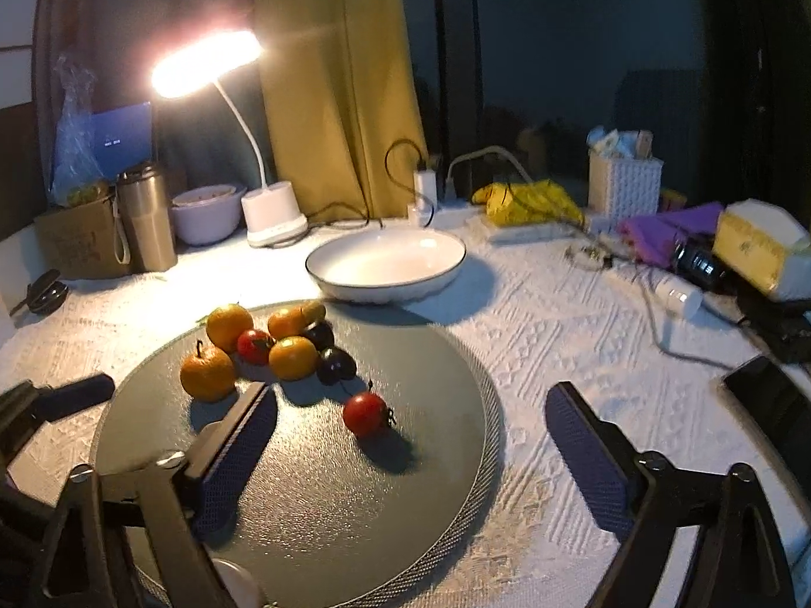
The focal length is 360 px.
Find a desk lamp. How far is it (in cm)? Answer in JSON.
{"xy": [270, 208], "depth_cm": 55.4}
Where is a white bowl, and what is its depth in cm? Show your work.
Pixel: (401, 263)
Endpoints: (311, 275), (465, 256)
Apparent span = sqrt((465 - 311)**2 + (275 - 256)**2) = 155 px
Physical span ~ 17.1 cm
Distance = focal length * physical span / apparent span = 360 * 17.1 / 155 = 39.7 cm
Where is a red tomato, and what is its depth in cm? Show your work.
Pixel: (368, 414)
Endpoints: (355, 395), (375, 431)
Apparent span = sqrt((375 - 355)**2 + (431 - 395)**2) = 41 px
Physical span ~ 2.4 cm
Distance = focal length * physical span / apparent span = 360 * 2.4 / 41 = 21.1 cm
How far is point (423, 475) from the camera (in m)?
0.181
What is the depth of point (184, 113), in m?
0.540
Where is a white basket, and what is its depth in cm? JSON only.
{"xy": [622, 187], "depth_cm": 44.0}
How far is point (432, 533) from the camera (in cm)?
14.7
